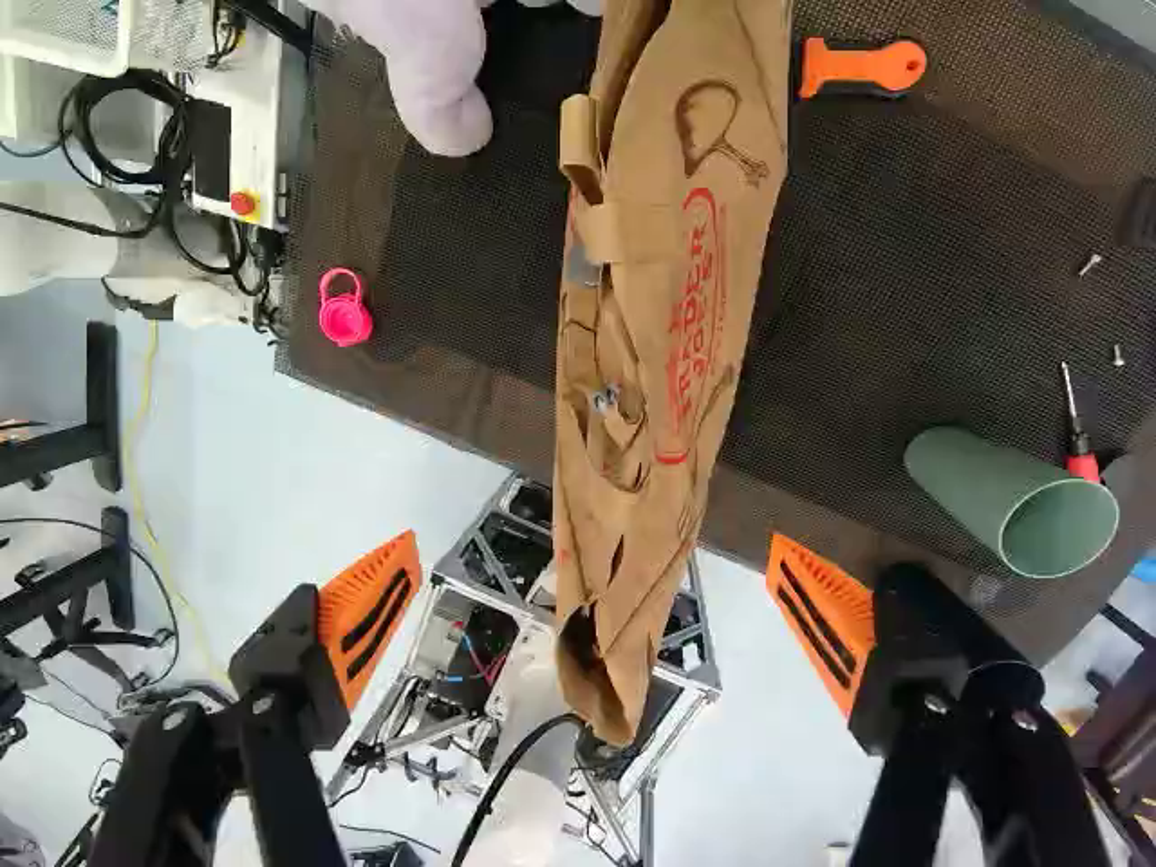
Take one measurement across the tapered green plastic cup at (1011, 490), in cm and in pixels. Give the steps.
True size: about 8.4 cm
Edges: (988, 544), (1026, 456)
Apparent size = sqrt((1026 - 988)^2 + (544 - 456)^2) = 96 px
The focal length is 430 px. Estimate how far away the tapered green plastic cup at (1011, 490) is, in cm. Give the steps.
Distance = focal length * true size / apparent size = 430 * 8.4 / 96 = 37.6 cm
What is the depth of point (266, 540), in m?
1.47
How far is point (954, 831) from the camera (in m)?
1.59
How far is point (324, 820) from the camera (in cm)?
8.1
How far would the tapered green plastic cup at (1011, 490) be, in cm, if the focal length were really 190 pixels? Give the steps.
Distance = focal length * true size / apparent size = 190 * 8.4 / 96 = 16.6 cm
